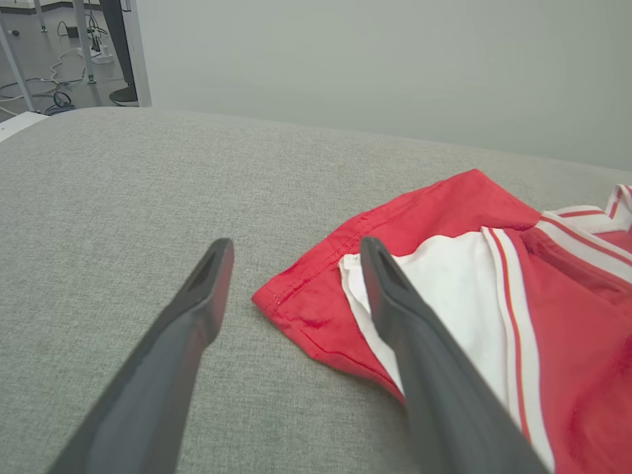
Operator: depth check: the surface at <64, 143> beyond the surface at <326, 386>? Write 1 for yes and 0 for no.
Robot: 1
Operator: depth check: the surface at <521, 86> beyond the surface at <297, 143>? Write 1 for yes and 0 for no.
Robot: 1
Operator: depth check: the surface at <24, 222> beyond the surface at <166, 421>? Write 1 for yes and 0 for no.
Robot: 1
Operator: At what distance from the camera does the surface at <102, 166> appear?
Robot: 276 millimeters
